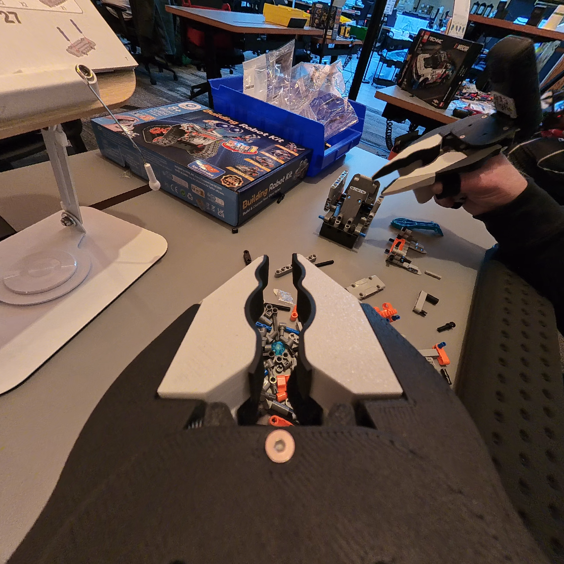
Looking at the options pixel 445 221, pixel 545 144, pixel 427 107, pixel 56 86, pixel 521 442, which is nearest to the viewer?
pixel 56 86

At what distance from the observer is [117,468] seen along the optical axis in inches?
1.94

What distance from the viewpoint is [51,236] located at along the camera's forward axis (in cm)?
29.6

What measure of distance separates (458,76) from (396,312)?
1613 mm

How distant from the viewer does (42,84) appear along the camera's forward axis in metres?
0.161

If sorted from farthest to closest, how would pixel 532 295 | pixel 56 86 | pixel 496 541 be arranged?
pixel 532 295 > pixel 56 86 > pixel 496 541

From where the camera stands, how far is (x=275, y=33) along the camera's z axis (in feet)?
6.062

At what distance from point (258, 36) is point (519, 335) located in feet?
8.535

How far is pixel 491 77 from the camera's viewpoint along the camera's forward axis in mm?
272

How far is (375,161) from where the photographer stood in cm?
60.5

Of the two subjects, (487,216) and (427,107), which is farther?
(427,107)

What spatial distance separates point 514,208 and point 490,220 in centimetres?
2.9

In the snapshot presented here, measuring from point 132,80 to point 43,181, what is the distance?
10.50 inches

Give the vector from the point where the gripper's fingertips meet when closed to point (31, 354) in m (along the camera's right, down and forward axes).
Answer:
(-0.224, 0.081, 0.060)

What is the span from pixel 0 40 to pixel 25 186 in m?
0.281

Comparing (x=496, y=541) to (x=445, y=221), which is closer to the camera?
(x=496, y=541)

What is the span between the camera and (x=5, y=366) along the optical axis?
0.204 metres

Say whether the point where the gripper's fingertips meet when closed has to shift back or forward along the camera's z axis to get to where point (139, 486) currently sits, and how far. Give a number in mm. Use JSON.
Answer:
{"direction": "back", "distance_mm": 108}

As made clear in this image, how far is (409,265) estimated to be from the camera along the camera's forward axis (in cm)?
35.6

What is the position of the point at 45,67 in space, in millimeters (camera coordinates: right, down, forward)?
(-172, -156, 172)

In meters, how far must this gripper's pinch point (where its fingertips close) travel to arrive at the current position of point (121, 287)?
0.217

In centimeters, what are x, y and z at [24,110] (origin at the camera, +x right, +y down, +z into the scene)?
(-17.6, -11.8, 16.2)

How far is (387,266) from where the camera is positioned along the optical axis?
36.0 cm

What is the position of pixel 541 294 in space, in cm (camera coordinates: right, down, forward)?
(35.9, 1.7, 32.7)

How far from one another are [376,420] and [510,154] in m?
1.691

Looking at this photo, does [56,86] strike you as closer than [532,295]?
Yes

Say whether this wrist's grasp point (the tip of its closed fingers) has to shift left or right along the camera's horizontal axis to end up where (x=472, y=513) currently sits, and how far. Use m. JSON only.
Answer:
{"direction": "right", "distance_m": 0.033}
